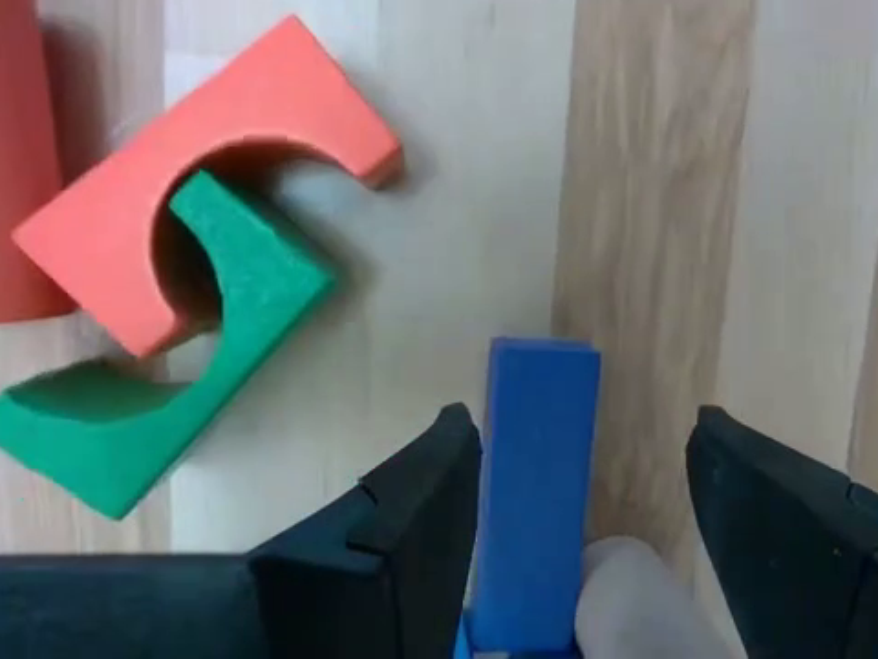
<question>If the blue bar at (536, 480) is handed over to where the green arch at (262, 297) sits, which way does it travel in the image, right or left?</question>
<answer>left</answer>
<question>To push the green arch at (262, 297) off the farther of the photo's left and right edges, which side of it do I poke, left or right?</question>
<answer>left</answer>
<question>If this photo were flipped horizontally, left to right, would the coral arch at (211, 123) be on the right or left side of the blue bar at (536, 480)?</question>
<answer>right</answer>
